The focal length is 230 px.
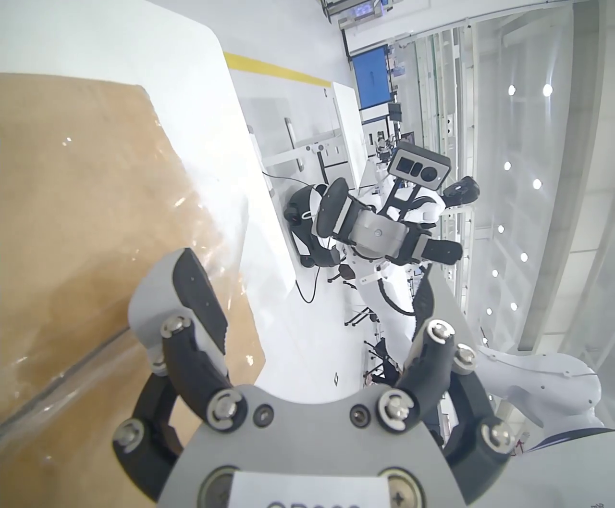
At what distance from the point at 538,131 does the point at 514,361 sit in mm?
6889

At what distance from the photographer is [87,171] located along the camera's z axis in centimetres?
10.2

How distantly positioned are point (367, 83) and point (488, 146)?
3.54 meters

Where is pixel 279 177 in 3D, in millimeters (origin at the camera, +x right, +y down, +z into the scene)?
(-283, -637, 1911)

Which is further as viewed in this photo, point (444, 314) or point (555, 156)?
point (555, 156)

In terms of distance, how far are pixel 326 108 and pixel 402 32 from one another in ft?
11.52

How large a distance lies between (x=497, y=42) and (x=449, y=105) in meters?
1.62

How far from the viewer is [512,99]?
4.98m

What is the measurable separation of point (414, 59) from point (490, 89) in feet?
6.61

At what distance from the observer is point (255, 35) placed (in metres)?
1.75

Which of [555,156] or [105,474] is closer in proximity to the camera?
[105,474]

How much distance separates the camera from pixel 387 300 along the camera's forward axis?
1.085 feet

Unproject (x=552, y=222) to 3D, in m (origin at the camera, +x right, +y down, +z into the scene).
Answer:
(5.438, -0.702, 4.861)

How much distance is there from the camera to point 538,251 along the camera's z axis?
5.10 m

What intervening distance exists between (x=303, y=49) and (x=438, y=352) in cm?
372.7

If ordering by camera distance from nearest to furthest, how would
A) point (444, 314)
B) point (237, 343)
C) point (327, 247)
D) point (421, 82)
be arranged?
point (444, 314)
point (237, 343)
point (327, 247)
point (421, 82)

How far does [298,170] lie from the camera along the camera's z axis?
89.03 inches

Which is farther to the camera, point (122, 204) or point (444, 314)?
point (122, 204)

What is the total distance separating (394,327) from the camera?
1.197 ft

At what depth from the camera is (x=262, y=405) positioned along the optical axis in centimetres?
6.0

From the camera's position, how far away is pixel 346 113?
141.7 centimetres

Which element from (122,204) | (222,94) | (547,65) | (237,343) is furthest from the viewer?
(547,65)

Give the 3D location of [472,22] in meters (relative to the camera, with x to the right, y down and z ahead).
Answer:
(3.337, -4.868, 4.298)
